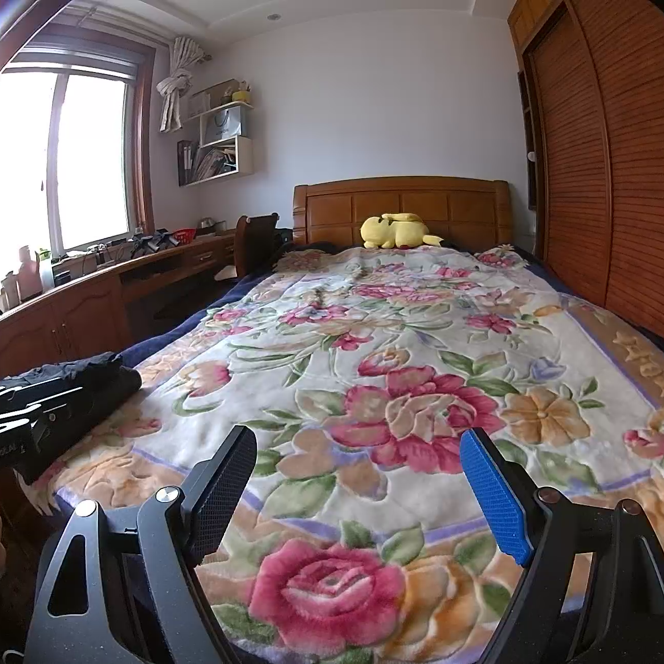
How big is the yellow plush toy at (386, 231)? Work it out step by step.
Actual span ≈ 37.3 cm
Edge pixels: (360, 232), (428, 230)
Span in the image = √((428 - 360)² + (232 - 230)²) = 68 px
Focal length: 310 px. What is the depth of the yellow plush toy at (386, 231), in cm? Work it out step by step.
Distance from the camera = focal length · actual span / span in the image = 310 · 37.3 / 68 = 170.0 cm
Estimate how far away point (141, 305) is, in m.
1.256
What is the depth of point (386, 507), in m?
0.305
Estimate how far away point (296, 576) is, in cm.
21.8
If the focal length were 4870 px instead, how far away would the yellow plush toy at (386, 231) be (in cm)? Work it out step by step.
Distance from the camera = focal length · actual span / span in the image = 4870 · 37.3 / 68 = 2671.3 cm
